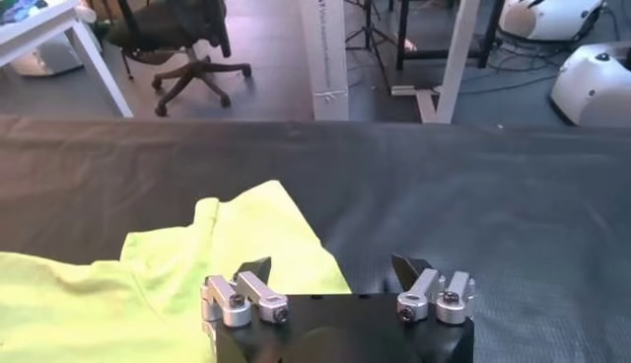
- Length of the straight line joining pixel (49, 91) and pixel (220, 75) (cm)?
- Approximately 114.6 cm
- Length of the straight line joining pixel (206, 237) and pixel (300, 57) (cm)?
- Approximately 223.0 cm
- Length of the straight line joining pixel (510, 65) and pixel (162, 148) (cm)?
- Approximately 214.7 cm
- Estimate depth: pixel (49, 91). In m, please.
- Approximately 2.156 m
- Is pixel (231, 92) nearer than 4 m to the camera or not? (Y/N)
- Y
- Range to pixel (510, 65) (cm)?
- Approximately 191.3 cm
